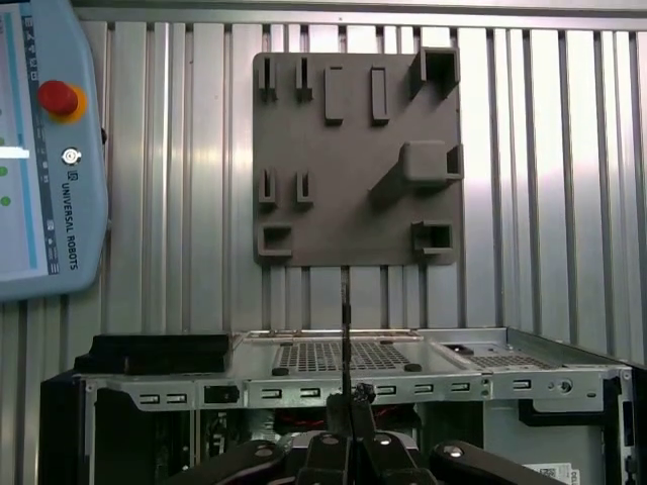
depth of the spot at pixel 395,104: 41 cm
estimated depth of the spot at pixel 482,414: 25 cm
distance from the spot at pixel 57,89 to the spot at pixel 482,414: 42 cm
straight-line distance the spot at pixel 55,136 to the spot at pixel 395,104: 32 cm
